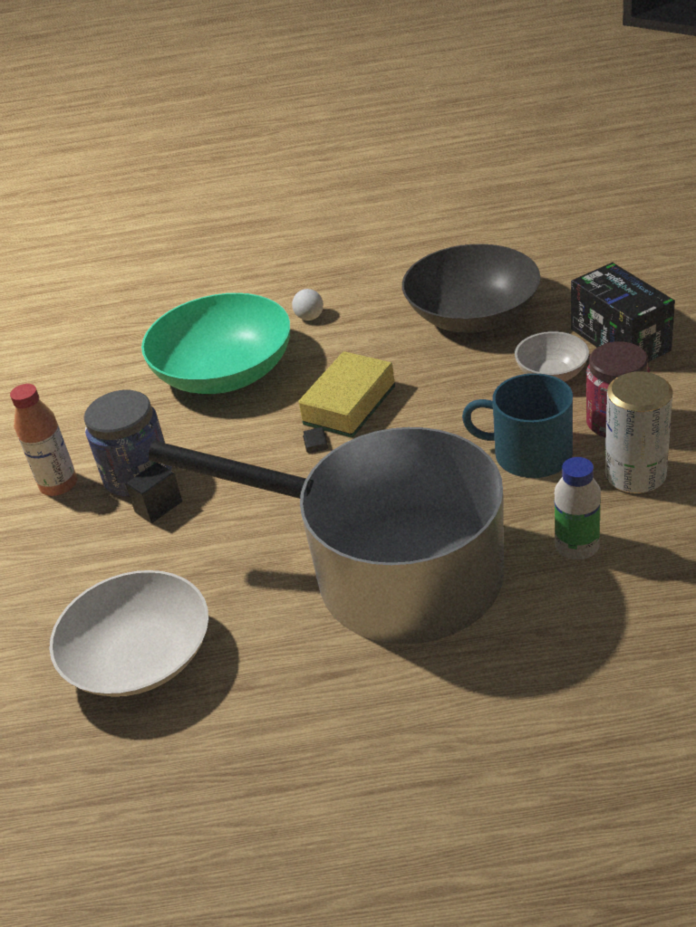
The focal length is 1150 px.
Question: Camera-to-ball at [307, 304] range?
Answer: 1.56 m.

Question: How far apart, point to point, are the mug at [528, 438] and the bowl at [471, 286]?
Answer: 0.40 m.

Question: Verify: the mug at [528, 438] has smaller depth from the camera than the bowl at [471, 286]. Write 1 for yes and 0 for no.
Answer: 1

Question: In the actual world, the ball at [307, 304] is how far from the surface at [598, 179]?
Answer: 0.55 m.

